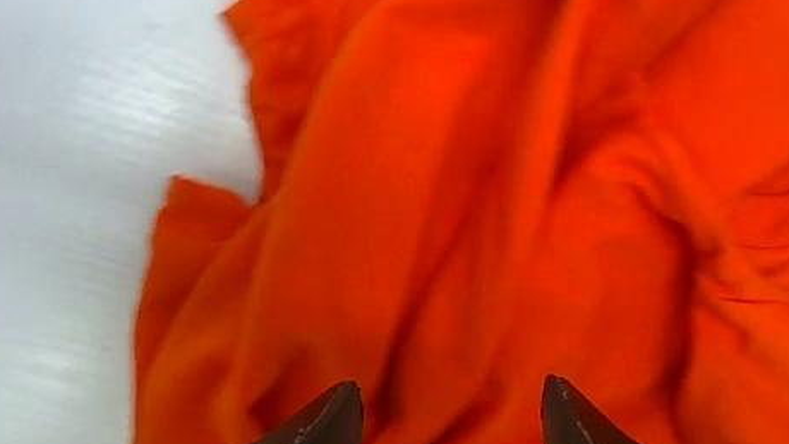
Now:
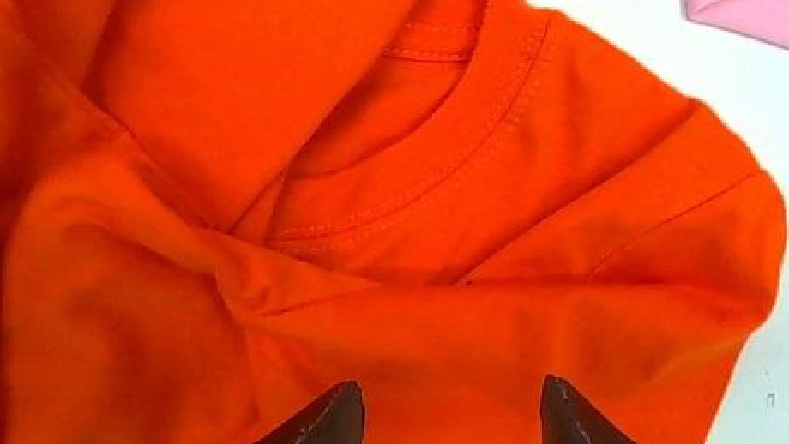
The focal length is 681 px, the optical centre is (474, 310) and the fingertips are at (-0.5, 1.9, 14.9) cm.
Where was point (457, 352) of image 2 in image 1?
out of view
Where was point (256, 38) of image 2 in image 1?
[780, 69]
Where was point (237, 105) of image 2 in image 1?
[750, 119]
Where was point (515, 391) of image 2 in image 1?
out of view
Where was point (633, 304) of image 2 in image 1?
out of view
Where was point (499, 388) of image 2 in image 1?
out of view
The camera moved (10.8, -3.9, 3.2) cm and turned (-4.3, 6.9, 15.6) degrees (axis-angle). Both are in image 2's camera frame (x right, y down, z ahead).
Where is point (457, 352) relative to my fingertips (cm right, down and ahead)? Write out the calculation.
Same point in image 1: out of view, so can't triangulate
Depth by eye ≈ 22.0 cm
Right of the camera = (x - centre x) · depth / focal length = (457 - 474) · 22.0 / 681 = -0.5 cm
Down from the camera = (y - centre y) · depth / focal length = (352 - 310) · 22.0 / 681 = 1.4 cm
Offset = (right, down, depth) - fingertips = (-0.5, 1.4, 22.0) - (-0.5, 1.9, 14.9) = (0.0, -0.5, 7.1) cm
Would the fingertips close on that exact spot? no
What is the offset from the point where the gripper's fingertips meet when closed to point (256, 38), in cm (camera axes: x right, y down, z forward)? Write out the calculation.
Same point in image 1: (780, 69)
Lens distortion: small
Corrected for the turn = (780, 69) rotated by (4.3, -6.9, -15.6) degrees = (614, -42)
Shift in x = 614 - 256 = 358 px
Pixels from centre = 614 - 474 = 140 px
Depth = (focal length · move right - pixels from centre · move ahead) / shift = (681 · 10.8 - 140 · 3.2) / 358 = (7354.8 - 448) / 358 = 6906.8 / 358 = 19.3 cm
Right of the camera ≈ -6.3 cm
Down from the camera ≈ -7.8 cm
Offset = (right, down, depth) - fingertips = (-6.3, -7.8, 19.3) - (-0.5, 1.9, 14.9) = (-5.8, -9.7, 4.4) cm
Would the fingertips close on that exact spot? no
